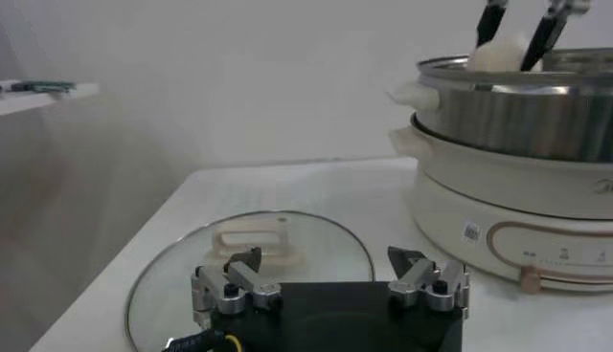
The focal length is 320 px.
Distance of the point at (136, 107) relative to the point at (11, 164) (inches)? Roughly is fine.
Best guess: 13 inches.
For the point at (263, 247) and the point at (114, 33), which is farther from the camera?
The more distant is the point at (114, 33).
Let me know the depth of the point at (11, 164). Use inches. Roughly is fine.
28 inches.
